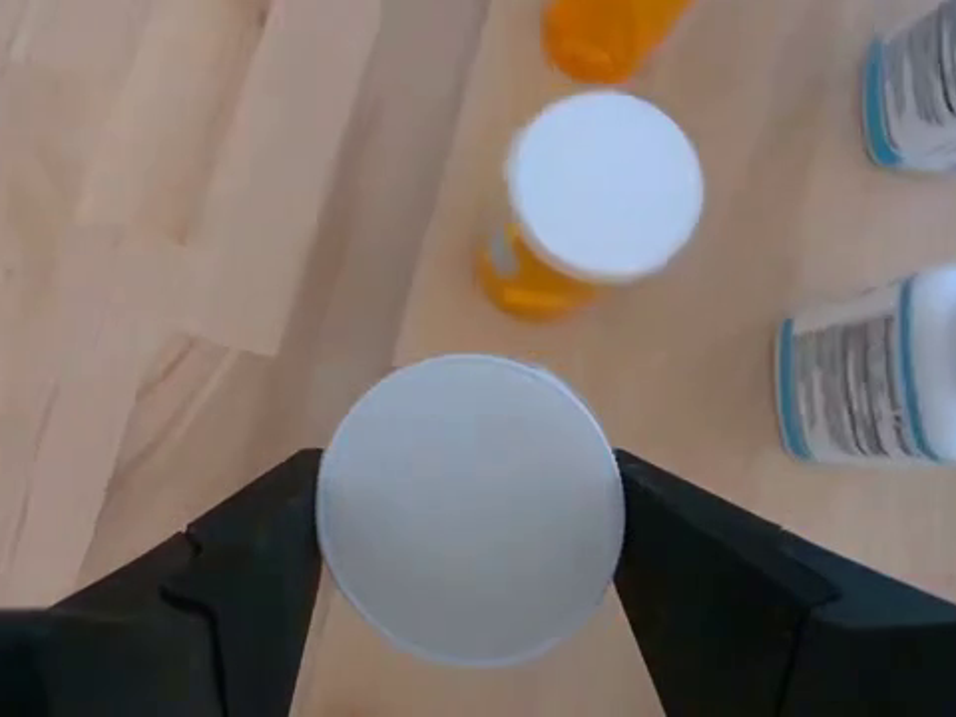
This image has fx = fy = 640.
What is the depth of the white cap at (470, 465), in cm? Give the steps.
Real span ≈ 4.6 cm
Endpoints: (470, 355), (470, 664)
Span in the image = 664 − 355 = 309 px
Depth = focal length × real span ÷ span in the image = 640 × 4.6 ÷ 309 = 9.5 cm
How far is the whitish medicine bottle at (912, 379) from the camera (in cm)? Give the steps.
Real span ≈ 4.8 cm
Endpoints: (912, 277), (912, 463)
Span in the image = 463 − 277 = 186 px
Depth = focal length × real span ÷ span in the image = 640 × 4.8 ÷ 186 = 16.5 cm
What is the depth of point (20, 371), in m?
0.23
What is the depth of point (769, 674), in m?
0.06
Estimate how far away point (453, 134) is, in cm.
22.0
